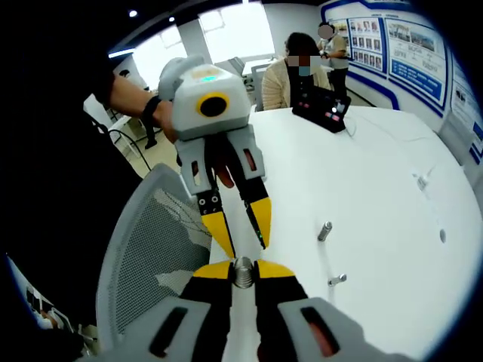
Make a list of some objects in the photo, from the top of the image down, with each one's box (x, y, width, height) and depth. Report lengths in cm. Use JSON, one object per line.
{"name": "gray mesh chair", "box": [251, 64, 18, 48], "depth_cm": 100.9}
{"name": "black tablet device", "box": [292, 86, 59, 47], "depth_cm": 47.8}
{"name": "black wristband", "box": [140, 96, 22, 28], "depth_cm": 20.4}
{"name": "gray mesh chair", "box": [97, 164, 114, 186], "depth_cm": 25.8}

